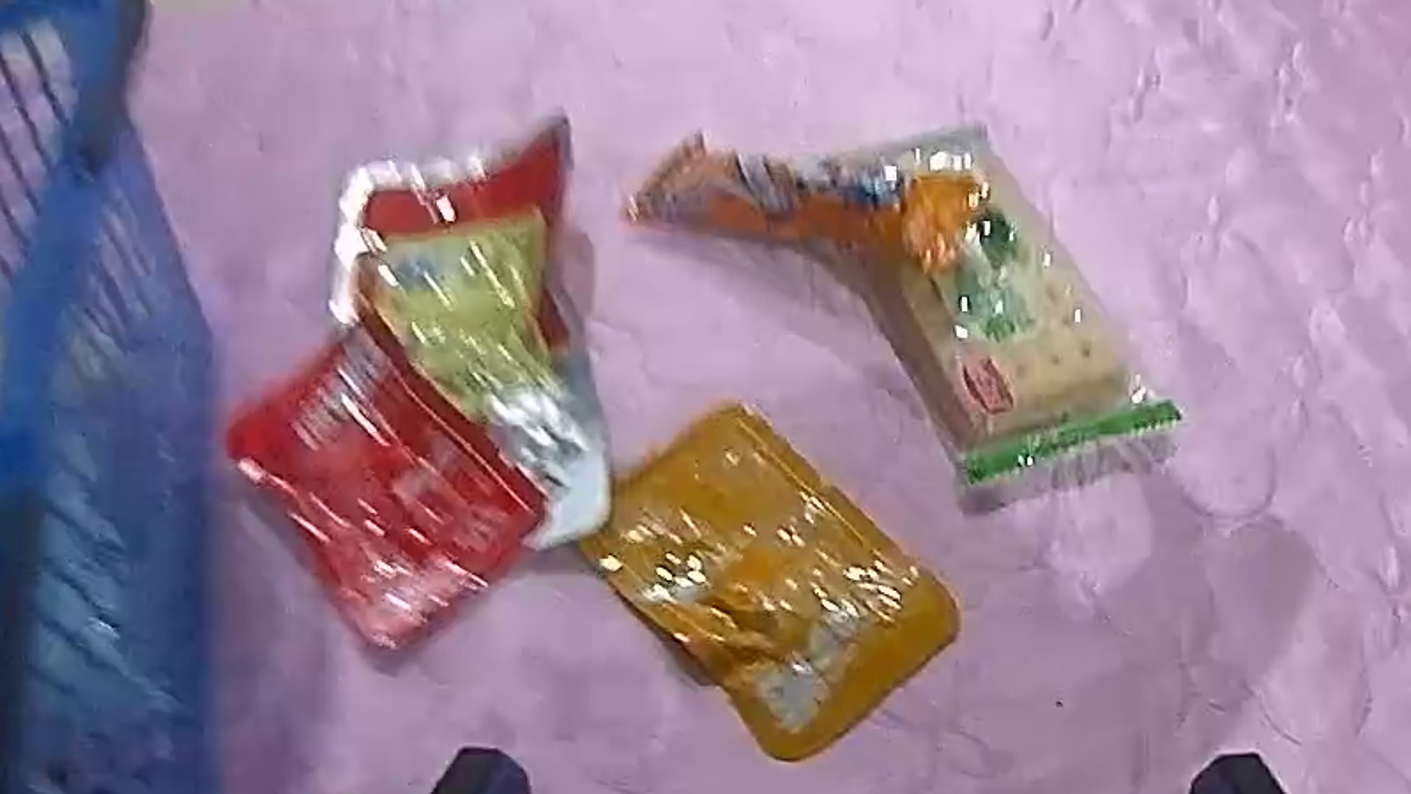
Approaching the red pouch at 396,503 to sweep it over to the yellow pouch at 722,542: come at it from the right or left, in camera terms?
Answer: Left.
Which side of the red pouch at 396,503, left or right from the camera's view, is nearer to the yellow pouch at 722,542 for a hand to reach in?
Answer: Right.
